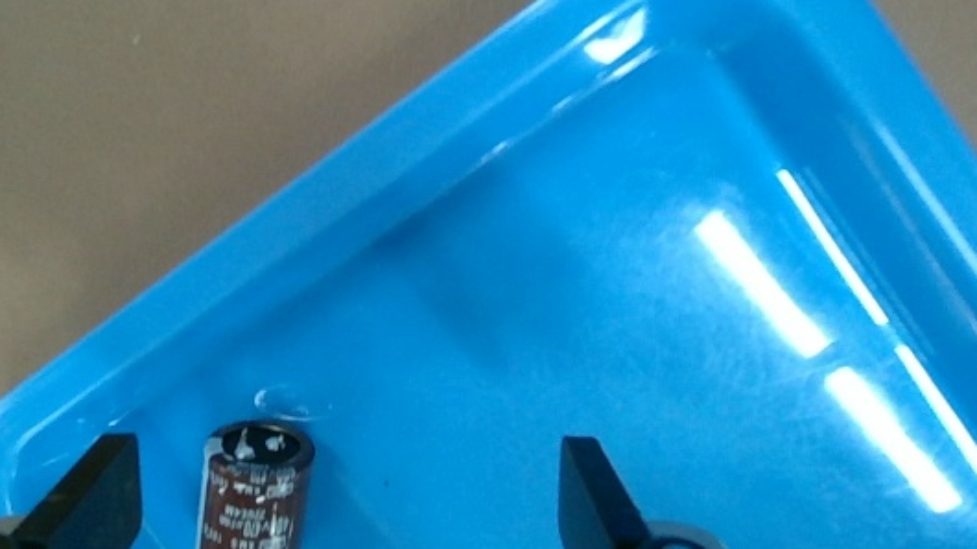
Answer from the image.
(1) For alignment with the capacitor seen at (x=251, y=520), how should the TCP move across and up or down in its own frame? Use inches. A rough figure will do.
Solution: 1 to the left; 1 down
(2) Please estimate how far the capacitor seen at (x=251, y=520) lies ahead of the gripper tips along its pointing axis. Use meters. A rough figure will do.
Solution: 0.02
